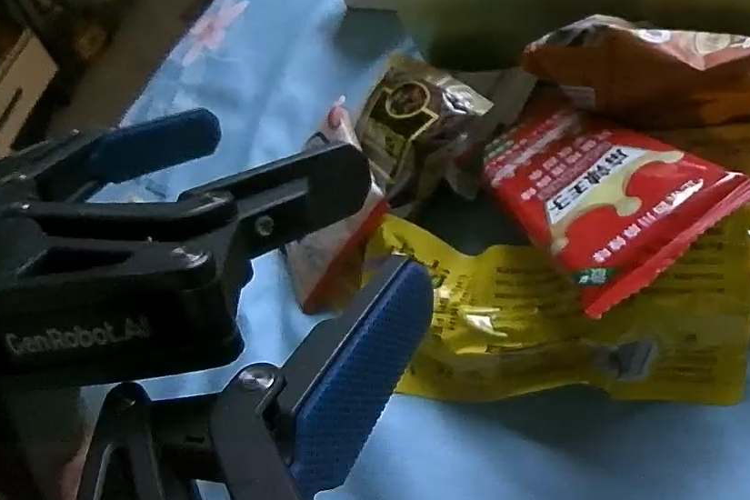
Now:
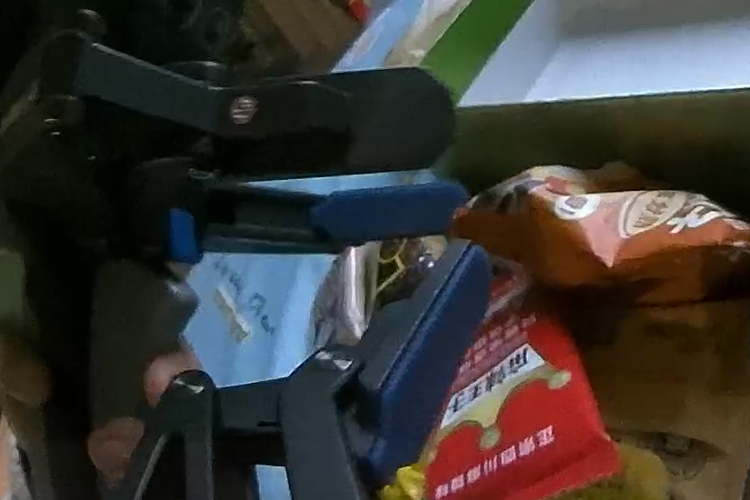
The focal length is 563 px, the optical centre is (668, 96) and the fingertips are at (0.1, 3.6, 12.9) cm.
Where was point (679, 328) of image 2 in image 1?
[715, 140]
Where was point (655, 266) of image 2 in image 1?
[722, 77]
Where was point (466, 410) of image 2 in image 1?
[579, 202]
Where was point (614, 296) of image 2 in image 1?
[660, 118]
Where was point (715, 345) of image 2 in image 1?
out of view
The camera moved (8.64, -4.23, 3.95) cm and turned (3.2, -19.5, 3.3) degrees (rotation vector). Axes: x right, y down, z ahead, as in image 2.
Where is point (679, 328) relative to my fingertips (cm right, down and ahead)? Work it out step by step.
Same point in image 1: (715, 140)
Lens distortion: small
With the camera's turn undone = (715, 140) rotated by (-3.2, 19.5, -3.3) degrees = (927, 169)
Disparity in x = 927 - 679 = 248 px
Pixels from centre = 927 - 668 = 259 px
Depth = (focal length * move right - pixels from centre * move ahead) / disparity = (563 * 8.64 - 259 * 3.95) / 248 = (4864.32 - 1023.05) / 248 = 3841.27 / 248 = 15.5 cm
Right of the camera ≈ 0.3 cm
Down from the camera ≈ 6.8 cm
From the fingertips = (right, down, depth) - fingertips = (0.3, 6.8, 15.5) - (0.1, 3.6, 12.9) = (0.2, 3.2, 2.6) cm
If I closed now, would that point be between the fingertips? no
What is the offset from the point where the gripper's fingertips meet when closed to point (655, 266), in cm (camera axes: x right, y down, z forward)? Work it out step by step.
Same point in image 1: (722, 77)
Lens distortion: small
With the camera's turn undone = (722, 77) rotated by (-3.2, 19.5, -3.3) degrees = (930, 99)
Disparity in x = 930 - 655 = 275 px
Pixels from centre = 930 - 668 = 262 px
Depth = (focal length * move right - pixels from centre * move ahead) / disparity = (563 * 8.64 - 262 * 3.95) / 275 = (4864.32 - 1034.9) / 275 = 3829.42 / 275 = 13.9 cm
Right of the camera ≈ -0.3 cm
Down from the camera ≈ 4.4 cm
From the fingertips = (right, down, depth) - fingertips = (-0.3, 4.4, 13.9) - (0.1, 3.6, 12.9) = (-0.4, 0.8, 1.0) cm
If I closed now, would that point be between the fingertips? maybe
